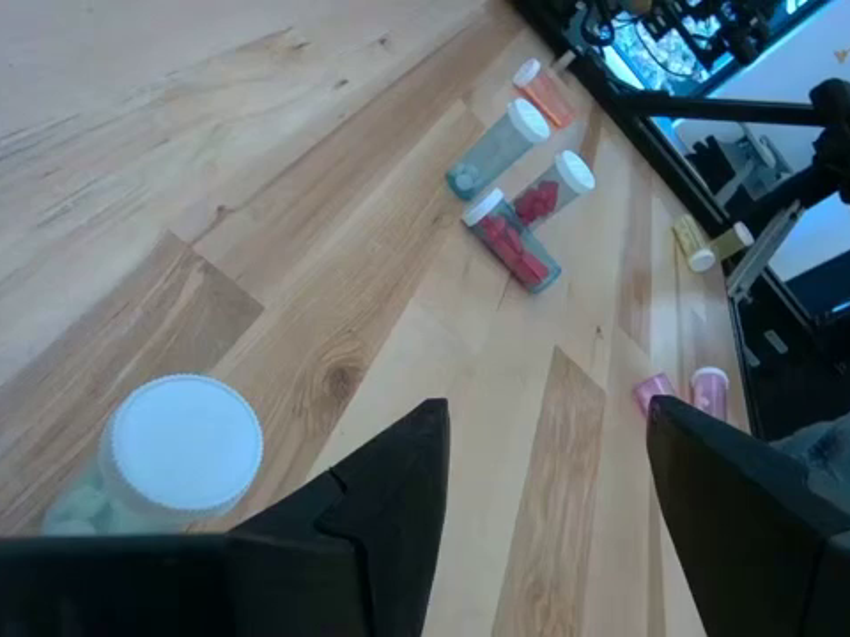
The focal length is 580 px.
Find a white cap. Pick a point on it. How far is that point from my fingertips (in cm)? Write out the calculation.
Where the fingertips would meet: pixel (549, 424), depth ≈ 11.0 cm
White cap: pixel (528, 121), depth ≈ 30.5 cm
Ahead = object depth − fingertip depth = 30.5 − 11.0 = 19.5 cm
Right of the fingertips ≈ 0.7 cm
Down from the fingertips ≈ -12.8 cm
Straight-line distance = √(ahead² + right² + down²) = √(19.5² + 0.7² + (-12.8)²) = 23.3 cm
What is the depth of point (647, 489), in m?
0.328
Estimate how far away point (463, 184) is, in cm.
33.7
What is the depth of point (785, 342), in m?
0.807
